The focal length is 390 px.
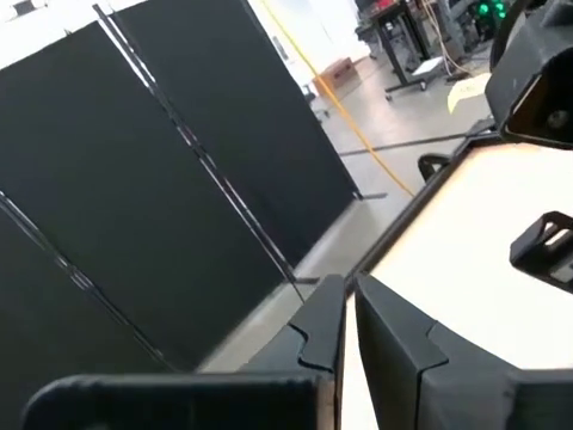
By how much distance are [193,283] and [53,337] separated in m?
0.75

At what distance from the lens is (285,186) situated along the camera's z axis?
8.623 ft

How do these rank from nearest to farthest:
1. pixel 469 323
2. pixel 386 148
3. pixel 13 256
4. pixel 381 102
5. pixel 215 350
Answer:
pixel 469 323 → pixel 13 256 → pixel 215 350 → pixel 386 148 → pixel 381 102

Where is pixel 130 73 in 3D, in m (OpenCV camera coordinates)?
(-0.836, -0.762, 2.135)

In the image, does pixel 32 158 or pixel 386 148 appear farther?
pixel 386 148

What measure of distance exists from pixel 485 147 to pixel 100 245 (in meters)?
1.97

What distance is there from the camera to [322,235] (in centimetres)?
279.0

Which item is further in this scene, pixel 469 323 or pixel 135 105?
pixel 135 105

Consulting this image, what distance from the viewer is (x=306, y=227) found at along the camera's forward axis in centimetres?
272.0

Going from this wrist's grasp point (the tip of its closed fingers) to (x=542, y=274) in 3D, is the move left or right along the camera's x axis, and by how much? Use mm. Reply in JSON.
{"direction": "right", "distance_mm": 119}

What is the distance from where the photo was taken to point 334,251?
2648 millimetres

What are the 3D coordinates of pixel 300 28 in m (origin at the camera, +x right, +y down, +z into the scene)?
(0.186, -2.432, 5.044)

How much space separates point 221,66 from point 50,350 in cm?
183.4

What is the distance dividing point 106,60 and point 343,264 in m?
1.76

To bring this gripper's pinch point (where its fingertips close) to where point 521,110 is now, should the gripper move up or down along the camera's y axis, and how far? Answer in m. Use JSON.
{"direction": "up", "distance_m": 0.063}

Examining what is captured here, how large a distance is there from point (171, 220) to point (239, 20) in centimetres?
130.6

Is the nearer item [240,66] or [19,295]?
[19,295]

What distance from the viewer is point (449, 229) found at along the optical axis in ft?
1.93

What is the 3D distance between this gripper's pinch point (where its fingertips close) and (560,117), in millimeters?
124

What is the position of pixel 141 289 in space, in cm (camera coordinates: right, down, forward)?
(-81.3, 42.1, 221.8)

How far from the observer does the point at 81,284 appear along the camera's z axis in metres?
2.08

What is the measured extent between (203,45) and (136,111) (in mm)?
570

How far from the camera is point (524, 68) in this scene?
14.9cm

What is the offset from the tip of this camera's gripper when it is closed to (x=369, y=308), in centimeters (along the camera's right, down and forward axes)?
(0.2, 0.1, -2.2)

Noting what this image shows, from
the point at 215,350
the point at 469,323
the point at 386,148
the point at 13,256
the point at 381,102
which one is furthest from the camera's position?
the point at 381,102

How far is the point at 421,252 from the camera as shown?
58.1cm

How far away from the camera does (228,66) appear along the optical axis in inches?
94.77
